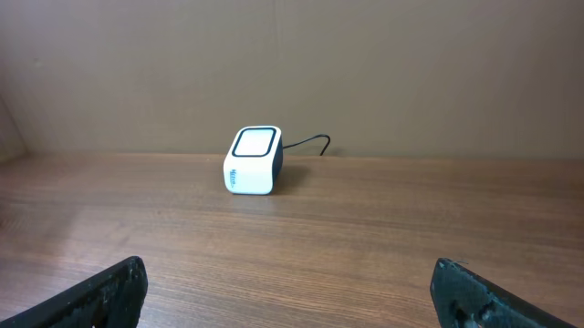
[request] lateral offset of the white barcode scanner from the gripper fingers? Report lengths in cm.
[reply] left by 6.5 centimeters
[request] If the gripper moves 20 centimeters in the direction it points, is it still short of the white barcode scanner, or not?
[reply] yes
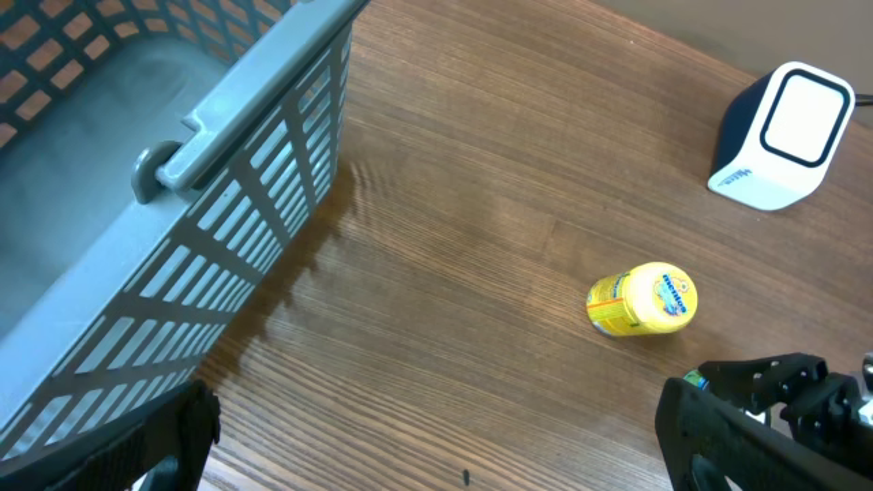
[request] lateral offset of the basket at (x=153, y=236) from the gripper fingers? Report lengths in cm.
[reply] left by 8.5 centimeters
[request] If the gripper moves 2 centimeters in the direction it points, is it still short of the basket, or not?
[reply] yes
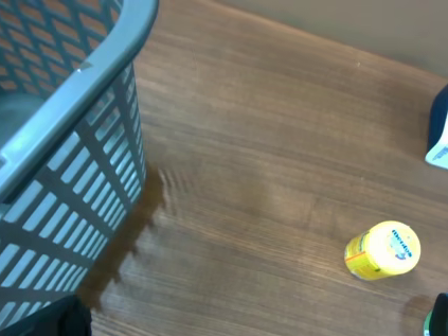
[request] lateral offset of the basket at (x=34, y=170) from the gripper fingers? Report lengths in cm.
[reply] left by 10.4 centimeters
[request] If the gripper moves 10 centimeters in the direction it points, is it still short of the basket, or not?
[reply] no
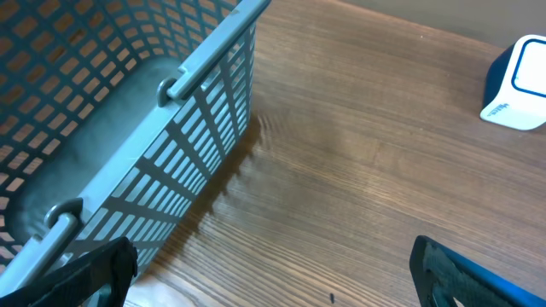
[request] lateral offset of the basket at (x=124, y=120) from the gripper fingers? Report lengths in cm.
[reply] left by 24.9 centimeters
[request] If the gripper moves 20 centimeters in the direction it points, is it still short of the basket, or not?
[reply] yes
